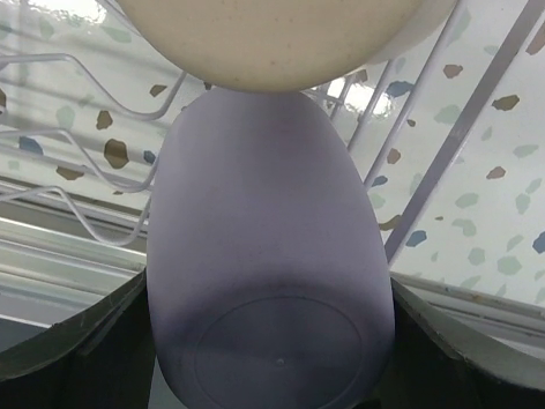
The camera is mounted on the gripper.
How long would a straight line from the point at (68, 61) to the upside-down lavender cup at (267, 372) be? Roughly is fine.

Approx. 21 centimetres

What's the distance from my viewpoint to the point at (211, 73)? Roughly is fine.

Approx. 8 centimetres

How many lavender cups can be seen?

There is one lavender cup.

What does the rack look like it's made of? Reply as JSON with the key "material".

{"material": "white coated metal wire"}

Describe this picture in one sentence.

A close-up shows a smooth lavender cup between dark gripper fingers, with a rounded cream-colored item above it, a white wire rack behind, and a white speckled surface underneath.

